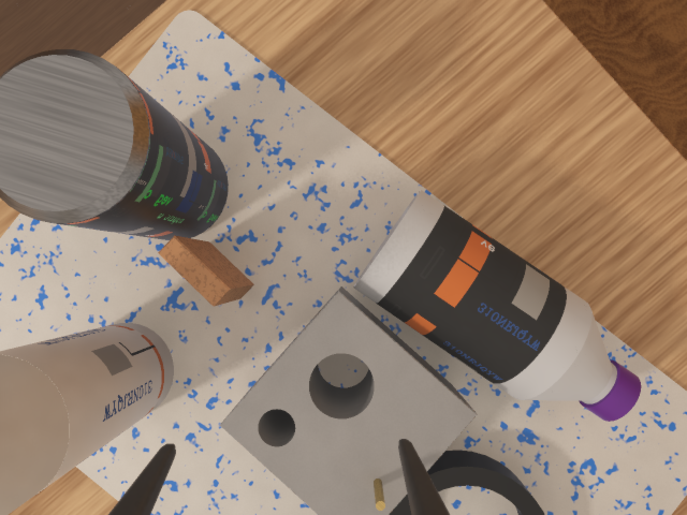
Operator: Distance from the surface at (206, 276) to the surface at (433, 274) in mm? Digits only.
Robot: 111
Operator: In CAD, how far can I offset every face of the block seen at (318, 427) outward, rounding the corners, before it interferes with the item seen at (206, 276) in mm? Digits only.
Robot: 41
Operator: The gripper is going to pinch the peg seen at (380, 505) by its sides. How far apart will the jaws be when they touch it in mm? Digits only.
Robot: 4
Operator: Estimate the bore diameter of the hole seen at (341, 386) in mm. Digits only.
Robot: 32
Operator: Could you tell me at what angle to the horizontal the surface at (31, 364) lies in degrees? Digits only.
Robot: 89
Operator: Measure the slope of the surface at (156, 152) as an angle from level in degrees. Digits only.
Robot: 90
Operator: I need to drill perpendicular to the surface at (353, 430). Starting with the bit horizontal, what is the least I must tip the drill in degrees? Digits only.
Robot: 90
